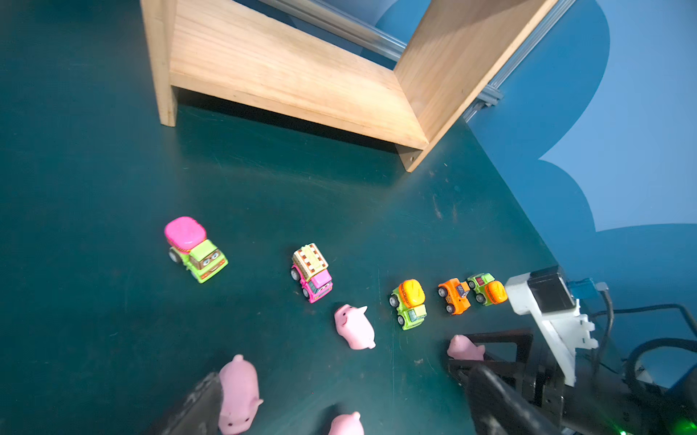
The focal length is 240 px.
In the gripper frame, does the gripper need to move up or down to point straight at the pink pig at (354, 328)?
The gripper should go down.
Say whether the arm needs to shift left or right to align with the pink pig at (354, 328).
Right, I think.
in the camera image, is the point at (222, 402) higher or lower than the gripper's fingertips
In the camera image, the point at (222, 402) appears lower than the gripper's fingertips.
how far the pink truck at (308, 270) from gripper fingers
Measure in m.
0.153 m away.
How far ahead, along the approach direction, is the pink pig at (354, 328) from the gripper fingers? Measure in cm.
The pink pig at (354, 328): 11.9 cm.
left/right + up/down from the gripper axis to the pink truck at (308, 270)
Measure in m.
Go 0.031 m left and 0.045 m down.
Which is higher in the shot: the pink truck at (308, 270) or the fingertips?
The pink truck at (308, 270) is higher in the shot.
